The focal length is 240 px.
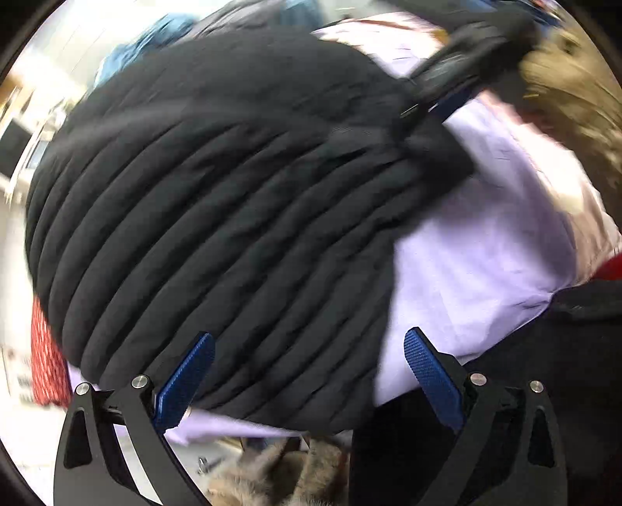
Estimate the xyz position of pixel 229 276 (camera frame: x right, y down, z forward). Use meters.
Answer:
(-0.051, 0.009, 0.144)

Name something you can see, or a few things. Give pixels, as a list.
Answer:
- red patterned cloth (47, 358)
- blue cloth (156, 43)
- lavender sheet (486, 253)
- black quilted garment (218, 218)

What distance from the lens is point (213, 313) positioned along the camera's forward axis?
139mm

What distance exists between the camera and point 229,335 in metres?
0.142

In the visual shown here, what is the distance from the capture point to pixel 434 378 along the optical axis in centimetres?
7.7

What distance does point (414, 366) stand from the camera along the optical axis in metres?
0.097

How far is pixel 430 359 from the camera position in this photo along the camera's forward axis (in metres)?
0.083

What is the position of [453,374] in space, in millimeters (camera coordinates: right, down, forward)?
(52, 41, 68)

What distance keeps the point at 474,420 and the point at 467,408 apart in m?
0.012

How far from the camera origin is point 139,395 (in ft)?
0.172

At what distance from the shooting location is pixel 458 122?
0.782ft

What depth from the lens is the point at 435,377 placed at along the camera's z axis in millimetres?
75
